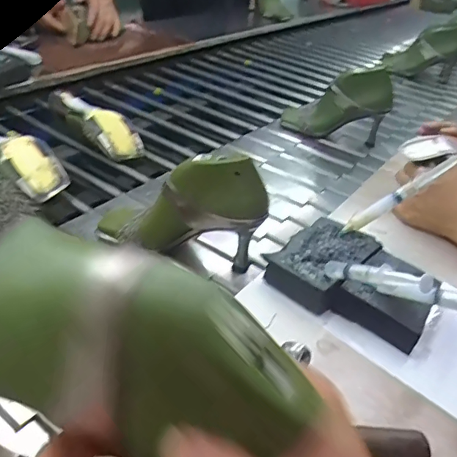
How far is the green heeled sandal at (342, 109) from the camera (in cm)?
98.1
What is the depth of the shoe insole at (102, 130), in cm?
85.9
